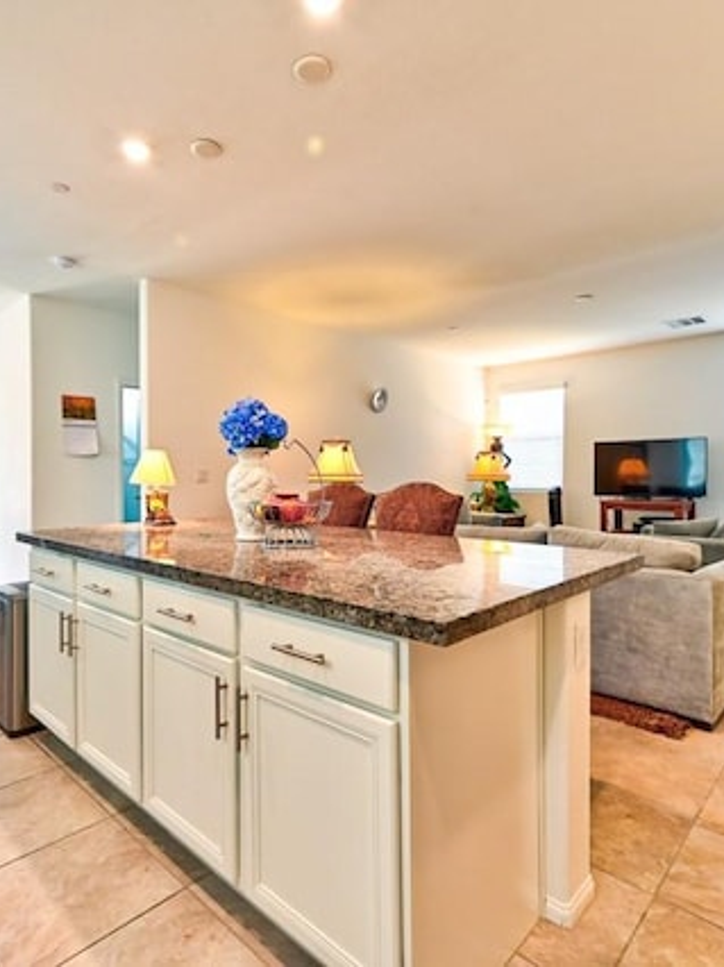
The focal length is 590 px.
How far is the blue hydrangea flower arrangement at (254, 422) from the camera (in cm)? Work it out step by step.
Edges: (218, 426), (288, 426)
True size ≈ 27.3 cm
Size in pixels = 288 − 218 = 70 px
Distance = focal length × true size / size in pixels = 590 × 27.3 / 70 = 230.1 cm
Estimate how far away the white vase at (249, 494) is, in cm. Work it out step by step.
Edges: (249, 448), (249, 541)
True size ≈ 36.3 cm
Size in pixels = 541 − 448 = 93 px
Distance = focal length × true size / size in pixels = 590 × 36.3 / 93 = 230.3 cm
